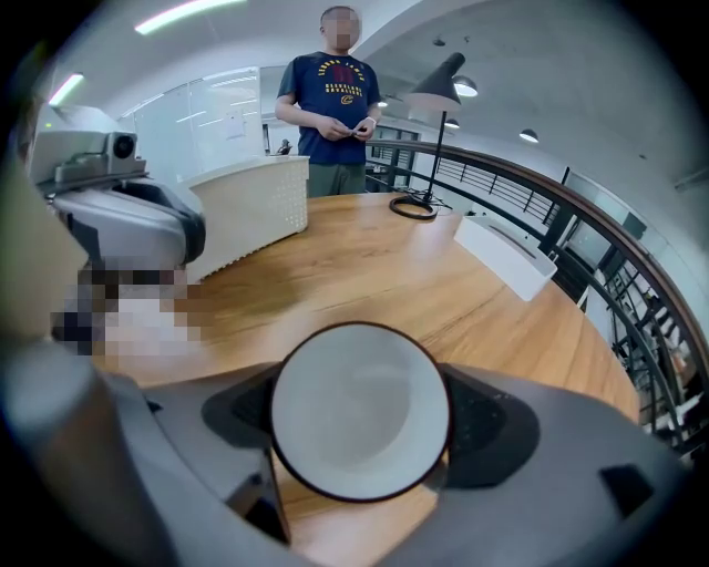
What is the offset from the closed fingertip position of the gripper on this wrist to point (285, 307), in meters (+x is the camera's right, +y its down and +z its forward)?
(-0.090, -0.020, 0.092)

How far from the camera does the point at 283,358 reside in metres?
0.153

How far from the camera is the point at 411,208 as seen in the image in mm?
473

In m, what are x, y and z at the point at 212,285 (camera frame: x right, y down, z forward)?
(-0.239, 0.006, 0.213)

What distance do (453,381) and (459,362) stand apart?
119 millimetres

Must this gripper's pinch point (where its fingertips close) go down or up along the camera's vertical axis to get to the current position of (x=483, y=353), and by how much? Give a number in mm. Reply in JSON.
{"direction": "down", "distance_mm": 33}

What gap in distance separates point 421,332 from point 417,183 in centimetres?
592.0

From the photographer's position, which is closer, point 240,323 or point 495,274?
point 240,323

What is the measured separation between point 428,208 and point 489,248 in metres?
0.254

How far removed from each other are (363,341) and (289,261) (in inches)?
8.93

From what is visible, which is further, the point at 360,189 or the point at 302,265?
the point at 360,189

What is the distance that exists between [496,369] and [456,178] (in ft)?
22.887

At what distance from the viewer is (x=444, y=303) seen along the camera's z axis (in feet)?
0.715

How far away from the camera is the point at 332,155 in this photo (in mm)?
662

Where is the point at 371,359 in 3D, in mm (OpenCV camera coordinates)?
(4, 37, 75)

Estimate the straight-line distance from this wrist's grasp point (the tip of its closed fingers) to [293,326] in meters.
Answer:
0.104

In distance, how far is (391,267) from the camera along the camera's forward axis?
267 millimetres

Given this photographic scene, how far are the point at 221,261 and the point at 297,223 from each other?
154 mm

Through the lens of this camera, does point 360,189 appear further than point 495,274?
Yes

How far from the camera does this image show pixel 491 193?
13.999 ft

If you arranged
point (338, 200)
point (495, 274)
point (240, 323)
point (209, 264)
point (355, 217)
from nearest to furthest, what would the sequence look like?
point (240, 323), point (209, 264), point (495, 274), point (355, 217), point (338, 200)

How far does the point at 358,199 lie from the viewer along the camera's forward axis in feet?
1.634

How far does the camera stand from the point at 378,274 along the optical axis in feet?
0.830

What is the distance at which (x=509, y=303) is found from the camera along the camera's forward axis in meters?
0.222

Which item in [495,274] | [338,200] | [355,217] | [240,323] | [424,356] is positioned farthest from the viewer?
[338,200]

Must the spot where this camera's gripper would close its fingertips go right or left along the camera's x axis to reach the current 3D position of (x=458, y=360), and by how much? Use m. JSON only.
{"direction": "right", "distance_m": 0.113}

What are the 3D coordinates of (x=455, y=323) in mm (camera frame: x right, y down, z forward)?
(120, 55, 195)
